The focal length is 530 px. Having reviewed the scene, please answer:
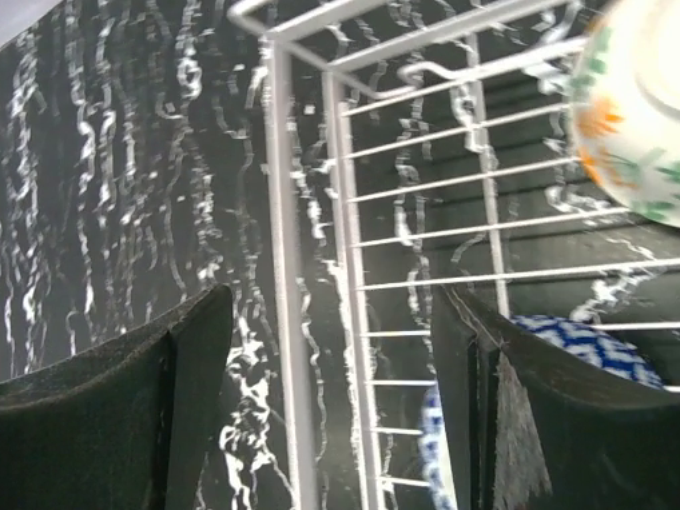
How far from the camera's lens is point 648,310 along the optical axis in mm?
259

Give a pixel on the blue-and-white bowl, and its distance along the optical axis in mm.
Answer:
(587, 343), 217 mm

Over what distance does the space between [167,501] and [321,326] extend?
0.276m

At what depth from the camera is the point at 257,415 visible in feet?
1.341

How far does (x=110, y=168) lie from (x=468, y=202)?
38.6 cm

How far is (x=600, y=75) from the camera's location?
19.4 cm

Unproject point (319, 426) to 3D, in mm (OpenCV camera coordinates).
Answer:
(-14, 121, 375)

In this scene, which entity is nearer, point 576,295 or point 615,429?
point 615,429

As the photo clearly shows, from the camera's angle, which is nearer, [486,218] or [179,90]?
[486,218]

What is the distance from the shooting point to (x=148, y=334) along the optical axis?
0.103 meters

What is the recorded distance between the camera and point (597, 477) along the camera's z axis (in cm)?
5.8

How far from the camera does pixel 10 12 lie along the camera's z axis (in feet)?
2.133

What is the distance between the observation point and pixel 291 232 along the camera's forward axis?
264 millimetres

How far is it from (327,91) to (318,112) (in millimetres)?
74

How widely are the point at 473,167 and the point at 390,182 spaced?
0.058 m

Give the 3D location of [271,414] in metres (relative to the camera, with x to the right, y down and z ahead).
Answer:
(-0.051, 0.119, 0.401)

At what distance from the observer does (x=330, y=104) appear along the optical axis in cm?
31.1

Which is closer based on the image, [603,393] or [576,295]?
[603,393]
